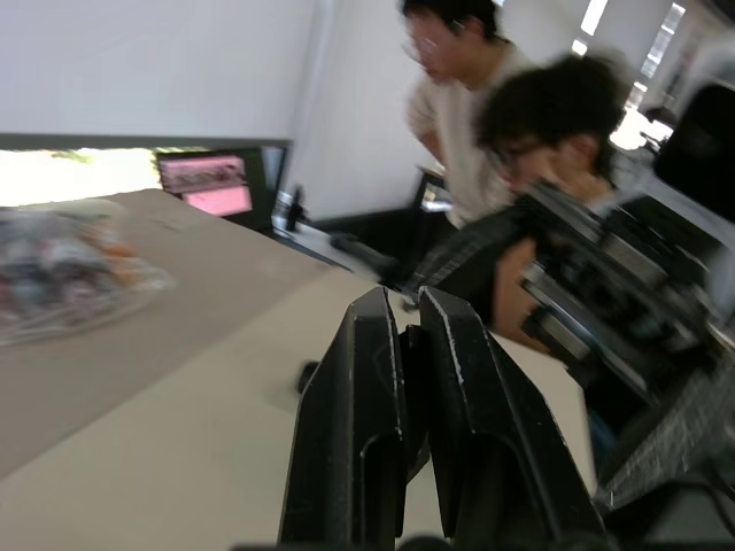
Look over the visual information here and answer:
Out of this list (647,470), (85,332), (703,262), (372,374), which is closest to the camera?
(372,374)

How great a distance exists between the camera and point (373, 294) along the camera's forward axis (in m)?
0.086

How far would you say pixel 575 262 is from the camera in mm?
157

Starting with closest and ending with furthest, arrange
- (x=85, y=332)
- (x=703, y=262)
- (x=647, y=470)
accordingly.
(x=647, y=470), (x=703, y=262), (x=85, y=332)

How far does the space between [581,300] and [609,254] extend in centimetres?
1.9

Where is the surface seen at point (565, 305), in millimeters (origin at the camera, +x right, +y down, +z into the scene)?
(68, 12, 159)

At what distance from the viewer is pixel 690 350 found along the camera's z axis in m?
0.130

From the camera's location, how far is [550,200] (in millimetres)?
159

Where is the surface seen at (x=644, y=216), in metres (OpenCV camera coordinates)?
(0.094, -0.019, 0.154)

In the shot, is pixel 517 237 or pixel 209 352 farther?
pixel 209 352

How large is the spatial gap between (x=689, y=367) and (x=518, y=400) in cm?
9.3

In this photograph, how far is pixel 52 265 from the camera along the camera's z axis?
16.36 inches

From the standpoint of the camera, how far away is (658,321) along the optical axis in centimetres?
13.8

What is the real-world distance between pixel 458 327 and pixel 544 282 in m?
0.100

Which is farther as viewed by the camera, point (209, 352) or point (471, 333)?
point (209, 352)

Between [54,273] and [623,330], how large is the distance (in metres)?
0.457

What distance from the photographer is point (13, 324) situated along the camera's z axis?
0.372m

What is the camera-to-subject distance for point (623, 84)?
2.530 ft

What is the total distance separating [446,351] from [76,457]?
1.081 feet

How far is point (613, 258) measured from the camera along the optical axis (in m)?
0.146

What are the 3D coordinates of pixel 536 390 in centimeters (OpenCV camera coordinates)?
(2.5, 1.8, 6.7)

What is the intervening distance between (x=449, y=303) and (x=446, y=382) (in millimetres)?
21

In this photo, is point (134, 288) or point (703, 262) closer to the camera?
point (703, 262)
